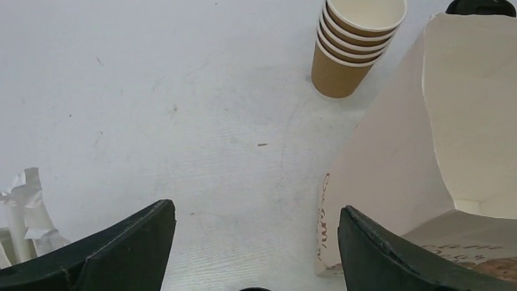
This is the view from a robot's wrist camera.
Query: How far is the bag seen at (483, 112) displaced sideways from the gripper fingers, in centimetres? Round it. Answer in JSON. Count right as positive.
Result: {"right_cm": 17}
